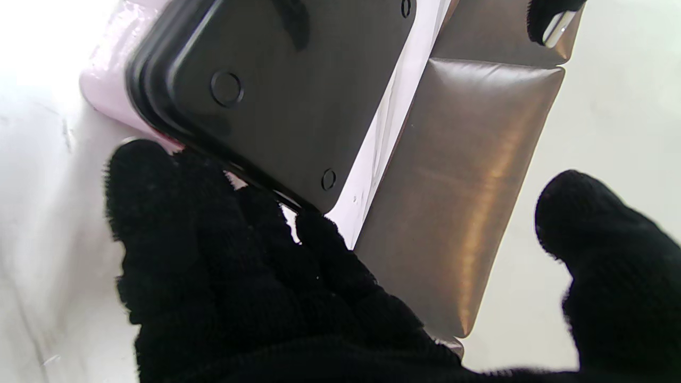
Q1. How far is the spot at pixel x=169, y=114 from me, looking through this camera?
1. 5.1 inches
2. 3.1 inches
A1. 2. 3.1 inches

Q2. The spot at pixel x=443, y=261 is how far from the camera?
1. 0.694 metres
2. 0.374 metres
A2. 2. 0.374 metres

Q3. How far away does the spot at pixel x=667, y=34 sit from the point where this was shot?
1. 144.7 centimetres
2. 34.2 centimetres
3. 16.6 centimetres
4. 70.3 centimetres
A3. 2. 34.2 centimetres

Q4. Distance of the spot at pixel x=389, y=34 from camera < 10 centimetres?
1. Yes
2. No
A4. 2. No

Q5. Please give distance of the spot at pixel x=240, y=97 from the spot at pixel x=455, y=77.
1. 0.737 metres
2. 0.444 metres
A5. 2. 0.444 metres

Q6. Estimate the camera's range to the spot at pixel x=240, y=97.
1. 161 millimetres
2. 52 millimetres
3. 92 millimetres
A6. 3. 92 millimetres

